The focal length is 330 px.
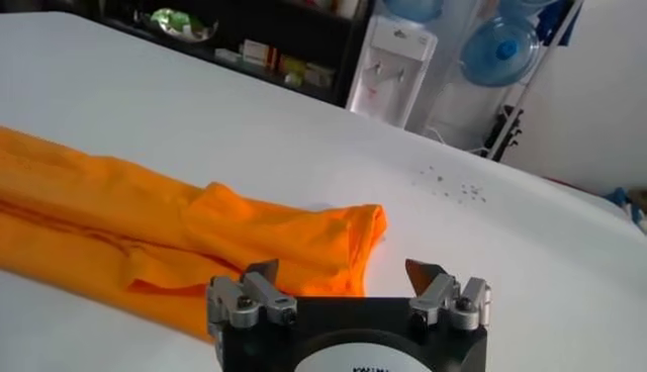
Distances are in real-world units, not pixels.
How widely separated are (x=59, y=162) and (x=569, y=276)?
1.893 ft

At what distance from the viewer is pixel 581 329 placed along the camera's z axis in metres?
0.323

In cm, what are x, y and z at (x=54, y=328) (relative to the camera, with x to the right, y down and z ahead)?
(-17.5, 9.0, 21.0)

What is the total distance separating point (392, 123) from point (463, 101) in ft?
1.620

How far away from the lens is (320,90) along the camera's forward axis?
177.8 centimetres

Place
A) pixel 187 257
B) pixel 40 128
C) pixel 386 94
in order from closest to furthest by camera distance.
pixel 187 257 < pixel 40 128 < pixel 386 94

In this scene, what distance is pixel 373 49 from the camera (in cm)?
143.6

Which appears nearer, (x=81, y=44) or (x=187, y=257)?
(x=187, y=257)

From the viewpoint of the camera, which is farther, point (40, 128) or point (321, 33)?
point (321, 33)

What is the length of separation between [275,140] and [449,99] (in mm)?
1589

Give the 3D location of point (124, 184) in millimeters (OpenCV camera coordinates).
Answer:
(-198, -3, 321)

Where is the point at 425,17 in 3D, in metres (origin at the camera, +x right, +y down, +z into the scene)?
(0.420, -0.730, 1.417)

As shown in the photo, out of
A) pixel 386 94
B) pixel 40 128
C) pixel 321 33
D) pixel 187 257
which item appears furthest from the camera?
pixel 321 33

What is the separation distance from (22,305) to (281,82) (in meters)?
1.625

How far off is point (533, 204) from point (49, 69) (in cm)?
77.4

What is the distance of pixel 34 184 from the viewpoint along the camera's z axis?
0.985 feet

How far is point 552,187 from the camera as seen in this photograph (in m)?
0.590

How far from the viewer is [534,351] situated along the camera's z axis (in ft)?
0.942

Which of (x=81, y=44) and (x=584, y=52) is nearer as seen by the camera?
(x=81, y=44)

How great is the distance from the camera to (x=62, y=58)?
21.34 inches

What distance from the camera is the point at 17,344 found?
0.199m

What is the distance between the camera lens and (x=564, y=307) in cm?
34.2
